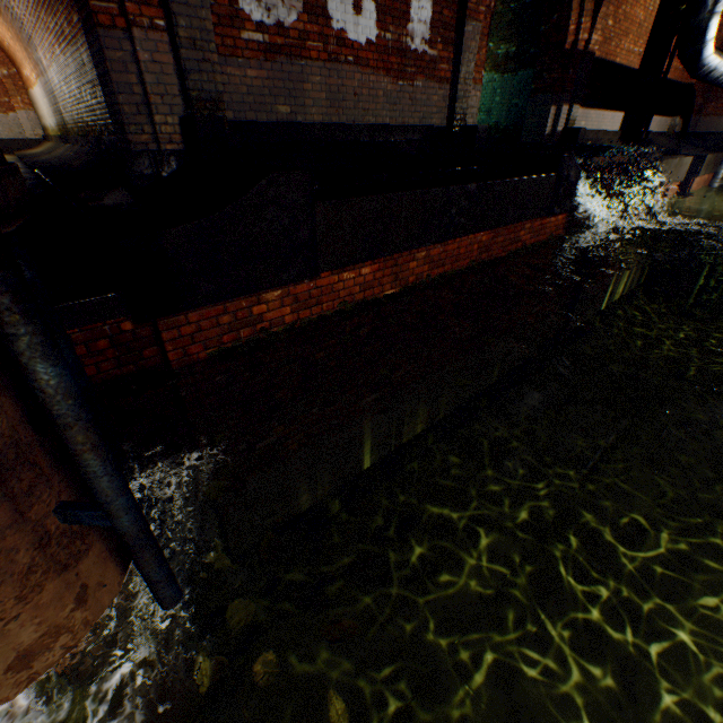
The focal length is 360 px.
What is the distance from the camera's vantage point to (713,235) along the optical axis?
17.3 metres

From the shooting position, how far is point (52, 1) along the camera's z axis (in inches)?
281

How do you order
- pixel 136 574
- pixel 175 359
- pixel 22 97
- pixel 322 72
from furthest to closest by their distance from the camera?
pixel 22 97, pixel 322 72, pixel 175 359, pixel 136 574

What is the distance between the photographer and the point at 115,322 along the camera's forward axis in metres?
2.97

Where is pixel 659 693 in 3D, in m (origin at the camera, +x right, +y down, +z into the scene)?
(3.73, 4.15, 4.53)

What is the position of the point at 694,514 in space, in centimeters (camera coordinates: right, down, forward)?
(595, 274, 646)

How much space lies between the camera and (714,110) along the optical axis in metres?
17.4

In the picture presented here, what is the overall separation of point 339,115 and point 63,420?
20.3 feet

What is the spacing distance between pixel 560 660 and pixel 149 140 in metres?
8.37

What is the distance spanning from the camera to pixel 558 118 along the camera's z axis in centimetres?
955

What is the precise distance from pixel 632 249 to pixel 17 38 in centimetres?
2103

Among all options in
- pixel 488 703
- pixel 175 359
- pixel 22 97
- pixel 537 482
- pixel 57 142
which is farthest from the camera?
pixel 22 97

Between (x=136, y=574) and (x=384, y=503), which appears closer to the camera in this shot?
(x=136, y=574)

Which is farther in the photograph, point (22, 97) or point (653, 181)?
point (22, 97)

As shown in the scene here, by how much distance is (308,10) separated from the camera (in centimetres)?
480

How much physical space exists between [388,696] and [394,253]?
17.3ft

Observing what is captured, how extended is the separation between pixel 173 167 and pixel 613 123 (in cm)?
1421

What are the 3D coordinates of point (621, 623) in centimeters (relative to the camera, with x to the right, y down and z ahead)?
(373, 374, 517)

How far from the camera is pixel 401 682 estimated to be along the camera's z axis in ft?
14.4

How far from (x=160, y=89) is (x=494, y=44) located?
35.0 feet

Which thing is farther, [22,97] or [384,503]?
[22,97]

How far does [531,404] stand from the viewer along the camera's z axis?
8344 mm

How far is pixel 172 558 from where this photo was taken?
112 inches
